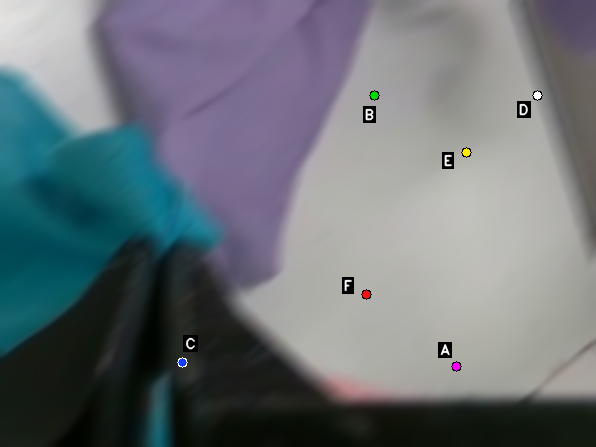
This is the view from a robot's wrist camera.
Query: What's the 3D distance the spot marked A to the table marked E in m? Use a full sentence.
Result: From the spot marked A to the table marked E it is 0.16 m.
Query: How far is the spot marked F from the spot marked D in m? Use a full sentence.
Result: As the crow flies, the spot marked F to the spot marked D is 0.26 m.
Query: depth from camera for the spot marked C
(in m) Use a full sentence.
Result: In this image, the depth of the spot marked C is roughly 0.09 m.
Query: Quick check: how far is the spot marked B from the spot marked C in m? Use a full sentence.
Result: Between the spot marked B and the spot marked C, the distance is 0.51 m.
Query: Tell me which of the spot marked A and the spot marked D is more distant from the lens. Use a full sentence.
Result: Comparing how far the spot marked A and the spot marked D are from the camera, the farther is the spot marked D.
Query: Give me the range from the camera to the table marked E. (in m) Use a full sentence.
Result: From the lens, the table marked E is about 0.64 m away.
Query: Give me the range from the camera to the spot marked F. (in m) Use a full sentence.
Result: The spot marked F is at a depth of 0.56 m.
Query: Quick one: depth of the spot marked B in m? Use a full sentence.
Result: Along the camera's viewing axis, the spot marked B is 0.58 m out.
